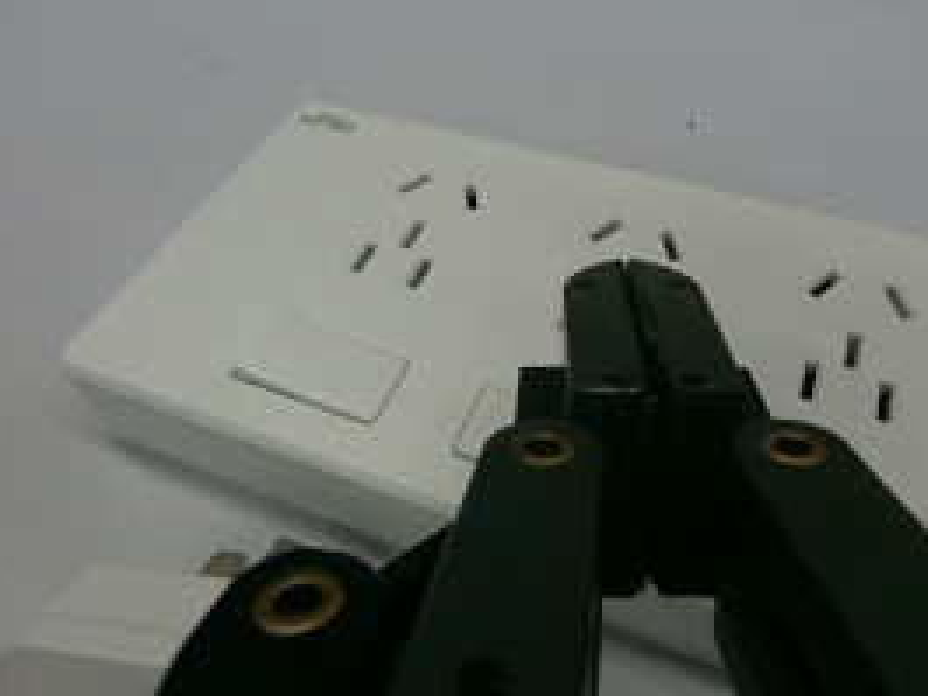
- width of the rocker switch?
- 0.5 inches
- Out of the white power strip and the small white plug adapter, which one is the farther away?
- The white power strip
- What's the camera's distance to the rocker switch?
- 5.2 inches
